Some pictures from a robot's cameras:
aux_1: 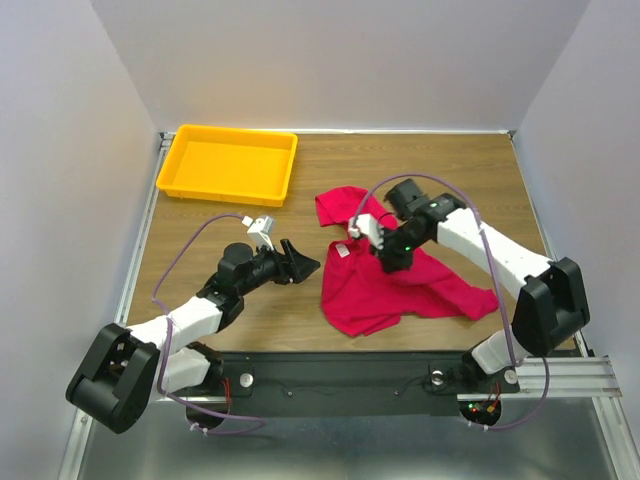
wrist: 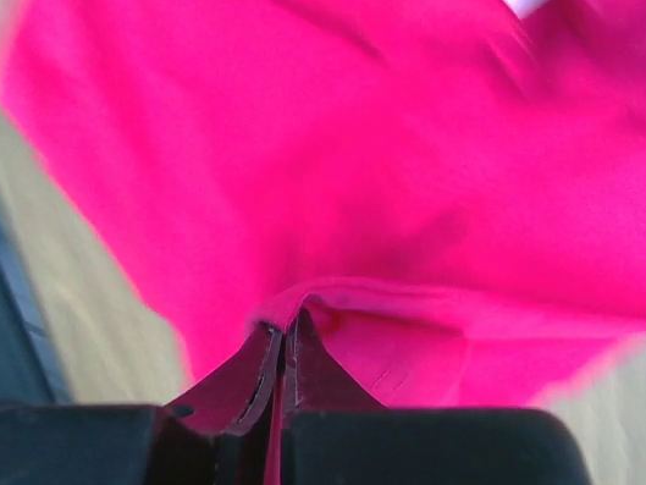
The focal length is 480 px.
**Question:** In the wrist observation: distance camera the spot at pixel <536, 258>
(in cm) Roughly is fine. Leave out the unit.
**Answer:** 22

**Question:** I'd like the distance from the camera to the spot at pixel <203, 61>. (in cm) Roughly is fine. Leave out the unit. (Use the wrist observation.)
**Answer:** 21

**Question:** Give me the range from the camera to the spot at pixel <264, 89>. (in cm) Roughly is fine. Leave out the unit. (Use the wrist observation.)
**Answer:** 21

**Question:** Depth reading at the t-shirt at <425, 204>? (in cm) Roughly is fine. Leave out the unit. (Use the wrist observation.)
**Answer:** 22

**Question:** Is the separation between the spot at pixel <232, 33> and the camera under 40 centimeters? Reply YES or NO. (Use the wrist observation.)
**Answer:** YES

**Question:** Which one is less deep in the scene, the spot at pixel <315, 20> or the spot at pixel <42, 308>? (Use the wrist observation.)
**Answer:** spot at pixel <315, 20>

